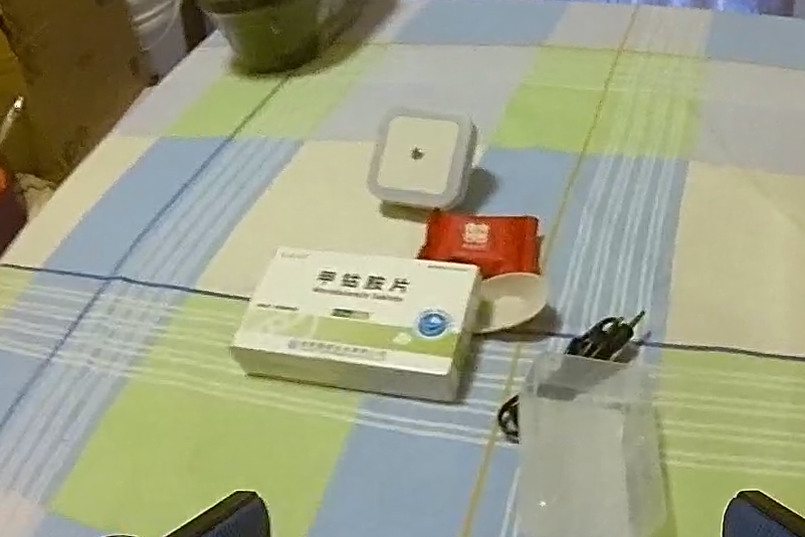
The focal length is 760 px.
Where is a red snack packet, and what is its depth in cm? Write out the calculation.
Pixel: (498, 245)
Edges: (425, 242), (539, 248)
Size in pixels = sqrt((539 - 425)^2 + (248 - 242)^2) = 114 px
Real size ≈ 6.7 cm
Depth = focal length * real size / size in pixels = 760 * 6.7 / 114 = 44.7 cm
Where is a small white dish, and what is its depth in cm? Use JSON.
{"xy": [510, 300], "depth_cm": 41.0}
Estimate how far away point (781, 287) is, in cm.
41.3
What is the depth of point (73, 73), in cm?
117.3
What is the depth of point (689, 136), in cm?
52.8
